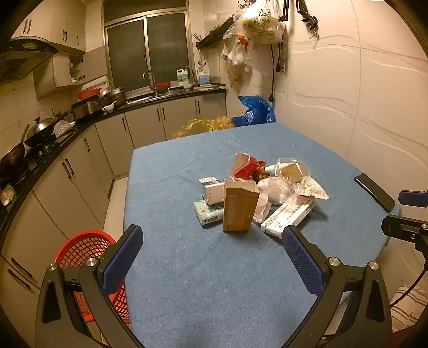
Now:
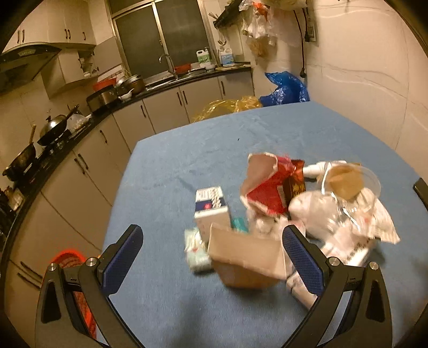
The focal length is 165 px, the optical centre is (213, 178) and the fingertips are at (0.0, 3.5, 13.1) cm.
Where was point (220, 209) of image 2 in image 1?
[220, 183]
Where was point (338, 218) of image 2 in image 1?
[288, 191]
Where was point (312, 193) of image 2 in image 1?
[270, 178]
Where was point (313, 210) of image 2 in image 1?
[271, 185]
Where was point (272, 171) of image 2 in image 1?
[247, 162]
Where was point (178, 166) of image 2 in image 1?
[177, 168]
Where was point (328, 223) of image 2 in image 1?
[281, 193]
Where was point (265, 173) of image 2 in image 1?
[243, 164]
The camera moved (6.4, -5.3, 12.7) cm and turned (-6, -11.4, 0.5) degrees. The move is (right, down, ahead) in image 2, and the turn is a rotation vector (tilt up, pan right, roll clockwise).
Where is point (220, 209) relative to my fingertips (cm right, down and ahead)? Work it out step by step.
Same point in image 1: (220, 183)
Lens distortion: small
Corrected for the turn = (220, 183) rotated by (6, 11.4, -0.5) degrees = (254, 165)
Disparity in y = 165 - 209 = -44 px
Pixels from centre = 165 - 178 = -13 px
Depth = (focal length · move down - pixels from centre · move ahead) / disparity = (165 · (-5.3) - (-13) · 12.7) / (-44) = (-874.5 - (-165.1)) / (-44) = -709.4 / (-44) = 16.1 cm
Right of the camera = (x - centre x) · depth / focal length = (220 - 213) · 16.1 / 165 = 0.7 cm
Down from the camera = (y - centre y) · depth / focal length = (209 - 178) · 16.1 / 165 = 3.0 cm
Offset = (right, down, depth) - fingertips = (0.7, 3.0, 16.1) - (0.0, 3.5, 13.1) = (0.7, -0.5, 3.0) cm
If I closed now, would that point be between the fingertips? no
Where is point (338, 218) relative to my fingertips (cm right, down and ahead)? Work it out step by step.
Same point in image 1: (288, 191)
Lens distortion: too large to triangulate
Estimated depth ≈ 14.9 cm
Right of the camera ≈ 14.8 cm
Down from the camera ≈ 4.7 cm
Offset = (right, down, depth) - fingertips = (14.8, 4.7, 14.9) - (0.0, 3.5, 13.1) = (14.8, 1.2, 1.8) cm
If I closed now, would that point be between the fingertips? no
